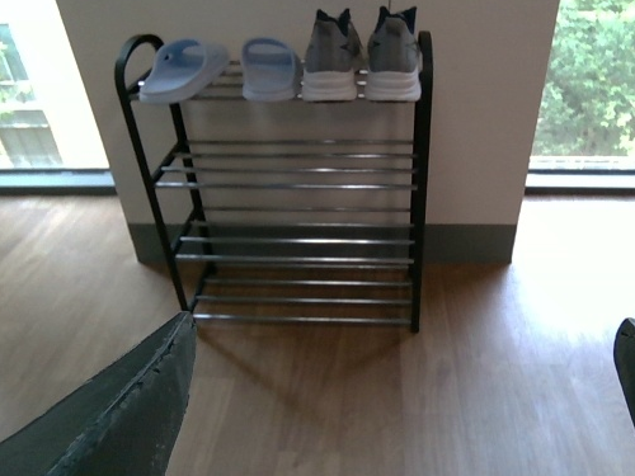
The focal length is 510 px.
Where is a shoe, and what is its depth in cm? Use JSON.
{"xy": [394, 56], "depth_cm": 74.1}
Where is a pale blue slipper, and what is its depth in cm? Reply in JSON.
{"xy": [188, 65], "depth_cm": 78.8}
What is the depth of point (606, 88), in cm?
146.5
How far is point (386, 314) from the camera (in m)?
1.10
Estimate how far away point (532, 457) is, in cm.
82.1
